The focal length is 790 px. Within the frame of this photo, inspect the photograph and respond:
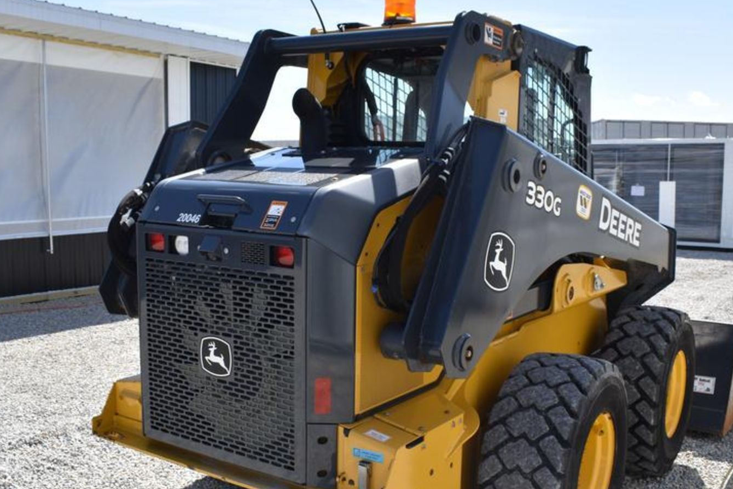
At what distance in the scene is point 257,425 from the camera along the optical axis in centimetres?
306

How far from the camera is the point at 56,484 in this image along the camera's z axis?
4.36 metres

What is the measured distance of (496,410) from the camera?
3.29 m

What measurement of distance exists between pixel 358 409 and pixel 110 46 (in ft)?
29.9

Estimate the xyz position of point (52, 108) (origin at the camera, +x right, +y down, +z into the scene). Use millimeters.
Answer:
(-4027, -1745, 10333)

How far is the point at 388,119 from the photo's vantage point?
409 centimetres

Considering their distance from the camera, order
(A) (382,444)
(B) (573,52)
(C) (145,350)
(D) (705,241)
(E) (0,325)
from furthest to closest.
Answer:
(D) (705,241) → (E) (0,325) → (B) (573,52) → (C) (145,350) → (A) (382,444)

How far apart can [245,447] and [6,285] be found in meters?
7.87

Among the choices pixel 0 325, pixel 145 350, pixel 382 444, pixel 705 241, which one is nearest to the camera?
pixel 382 444

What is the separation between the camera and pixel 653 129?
33.7 metres

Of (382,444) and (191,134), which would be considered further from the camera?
(191,134)

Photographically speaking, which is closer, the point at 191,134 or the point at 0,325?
the point at 191,134

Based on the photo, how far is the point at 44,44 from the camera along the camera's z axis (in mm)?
10046

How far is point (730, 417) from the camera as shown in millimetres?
5288

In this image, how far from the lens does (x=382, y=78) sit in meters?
4.11

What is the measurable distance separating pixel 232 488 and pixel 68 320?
5350 mm

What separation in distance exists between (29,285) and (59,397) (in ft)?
15.2

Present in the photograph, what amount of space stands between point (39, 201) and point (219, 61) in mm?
3437

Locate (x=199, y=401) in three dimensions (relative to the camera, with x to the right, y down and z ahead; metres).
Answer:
(-0.68, 0.64, 3.24)

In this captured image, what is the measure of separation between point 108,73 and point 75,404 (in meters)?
6.25

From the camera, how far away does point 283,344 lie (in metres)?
2.93

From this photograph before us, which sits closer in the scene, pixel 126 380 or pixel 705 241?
pixel 126 380

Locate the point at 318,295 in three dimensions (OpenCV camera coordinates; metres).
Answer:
(-0.17, 0.18, 2.85)
